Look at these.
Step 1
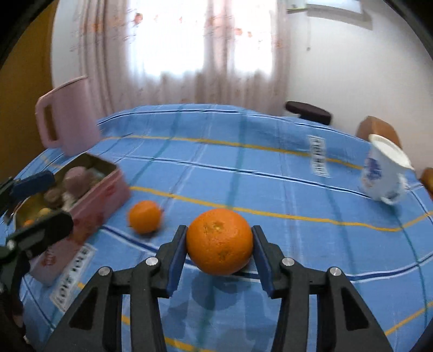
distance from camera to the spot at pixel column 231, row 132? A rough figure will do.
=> Roughly 33 centimeters.
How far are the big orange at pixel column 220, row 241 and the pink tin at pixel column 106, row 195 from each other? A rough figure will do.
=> About 17 centimeters, straight-line.
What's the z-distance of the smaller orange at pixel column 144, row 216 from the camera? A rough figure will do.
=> Roughly 16 centimeters.
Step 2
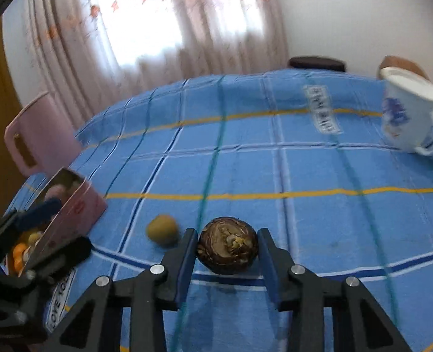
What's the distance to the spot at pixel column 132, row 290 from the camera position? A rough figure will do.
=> The camera is 6 centimeters from the spot at pixel column 132, row 290.
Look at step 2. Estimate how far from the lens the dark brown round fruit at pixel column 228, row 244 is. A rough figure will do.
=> About 10 centimeters from the camera.
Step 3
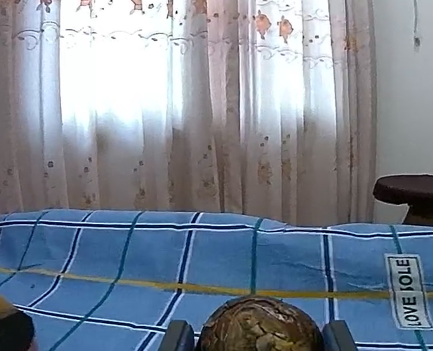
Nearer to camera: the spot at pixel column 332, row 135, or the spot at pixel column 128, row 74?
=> I'd say the spot at pixel column 128, row 74.
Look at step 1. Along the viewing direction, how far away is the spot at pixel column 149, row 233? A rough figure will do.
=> That's 17 centimeters.
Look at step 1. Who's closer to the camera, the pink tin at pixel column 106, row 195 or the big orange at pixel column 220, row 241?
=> The big orange is closer to the camera.
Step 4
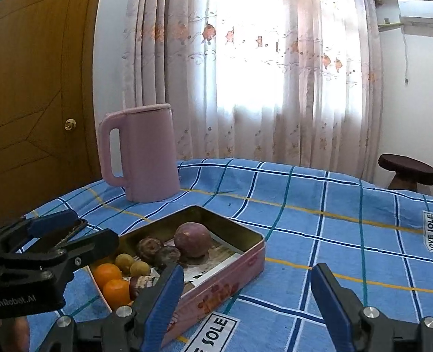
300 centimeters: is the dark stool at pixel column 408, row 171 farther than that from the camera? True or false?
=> false
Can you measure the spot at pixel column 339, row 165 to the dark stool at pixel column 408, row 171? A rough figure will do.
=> Just about 69 centimeters.
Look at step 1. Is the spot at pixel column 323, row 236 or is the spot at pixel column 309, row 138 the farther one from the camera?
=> That's the spot at pixel column 309, row 138.
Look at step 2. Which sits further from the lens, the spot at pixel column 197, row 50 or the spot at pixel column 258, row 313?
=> The spot at pixel column 197, row 50, by depth.
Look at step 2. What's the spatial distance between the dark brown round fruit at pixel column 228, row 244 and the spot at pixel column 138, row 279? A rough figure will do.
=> Roughly 5 centimeters.
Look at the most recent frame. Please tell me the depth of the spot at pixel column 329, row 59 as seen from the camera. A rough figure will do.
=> 147 centimeters or so.
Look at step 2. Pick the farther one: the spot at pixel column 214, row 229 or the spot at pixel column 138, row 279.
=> Farther: the spot at pixel column 214, row 229
